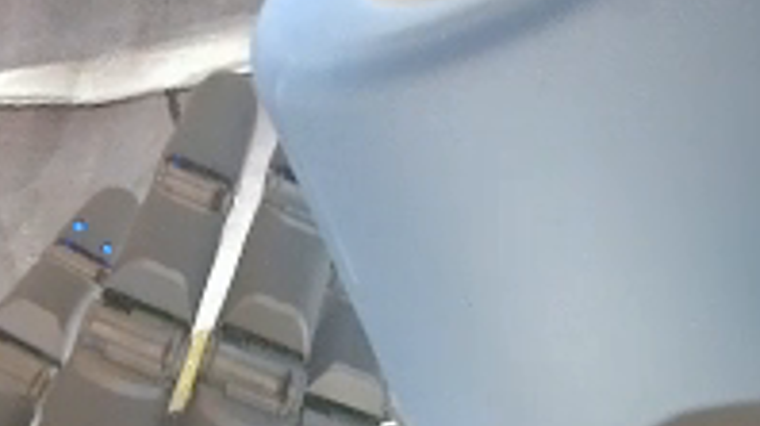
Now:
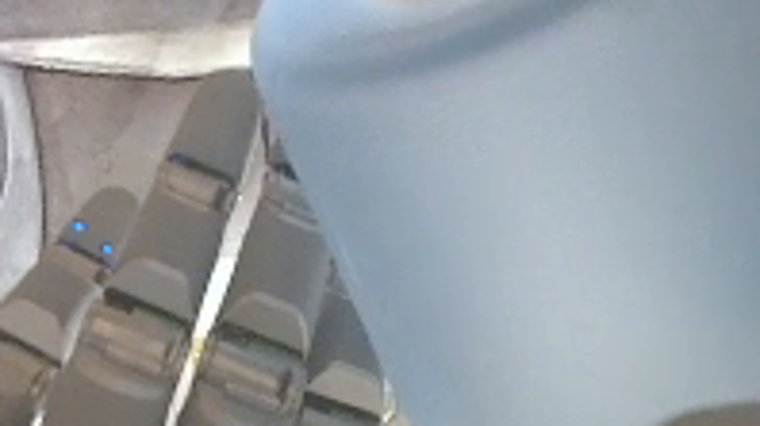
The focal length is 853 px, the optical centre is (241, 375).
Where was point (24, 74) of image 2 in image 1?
out of view
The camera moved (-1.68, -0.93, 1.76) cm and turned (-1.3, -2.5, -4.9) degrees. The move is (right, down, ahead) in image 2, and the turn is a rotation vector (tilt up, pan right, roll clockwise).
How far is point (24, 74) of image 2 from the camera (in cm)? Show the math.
Match in image 1: out of view, so can't triangulate
Depth ≈ 57.3 cm
